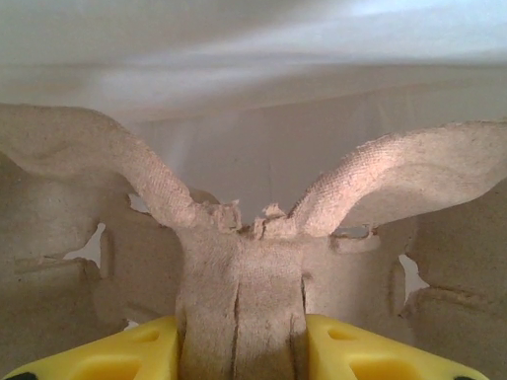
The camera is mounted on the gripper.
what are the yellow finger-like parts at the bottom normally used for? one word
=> gripping
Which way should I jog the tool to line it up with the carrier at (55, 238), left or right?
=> left
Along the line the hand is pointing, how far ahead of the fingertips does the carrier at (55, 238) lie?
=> 36 mm
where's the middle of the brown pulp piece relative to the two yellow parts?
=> between them
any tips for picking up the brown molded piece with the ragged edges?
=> hold it gently, it could rip
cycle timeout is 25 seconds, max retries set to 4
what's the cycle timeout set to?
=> 25 seconds
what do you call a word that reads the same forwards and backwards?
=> It's called a palindrome.
